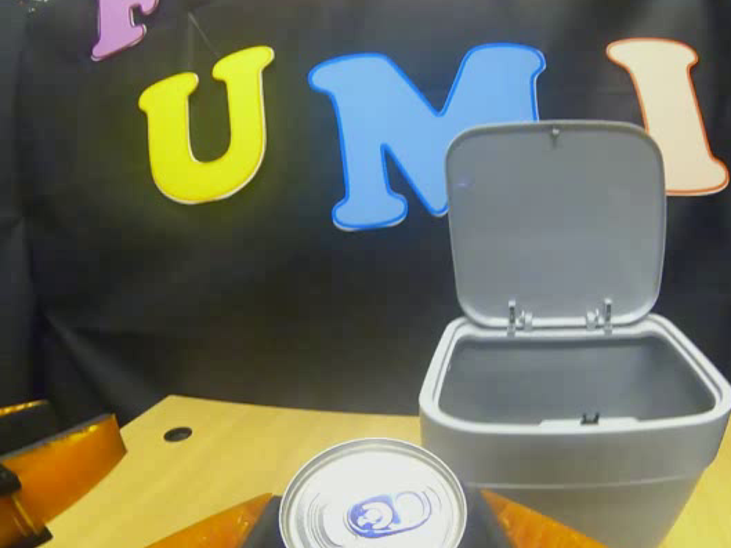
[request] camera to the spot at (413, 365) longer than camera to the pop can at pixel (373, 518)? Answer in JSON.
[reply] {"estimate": true}
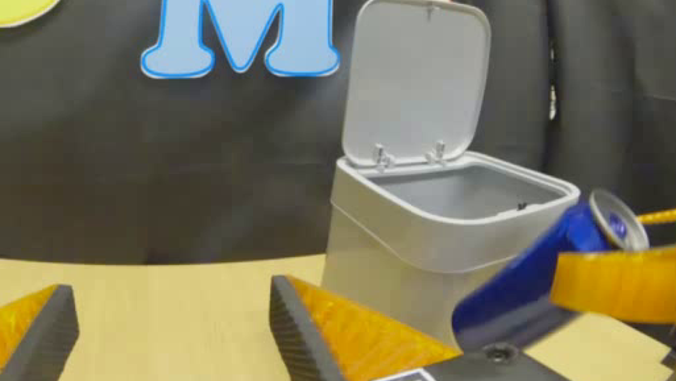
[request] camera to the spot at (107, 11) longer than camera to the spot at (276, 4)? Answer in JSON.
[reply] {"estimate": false}
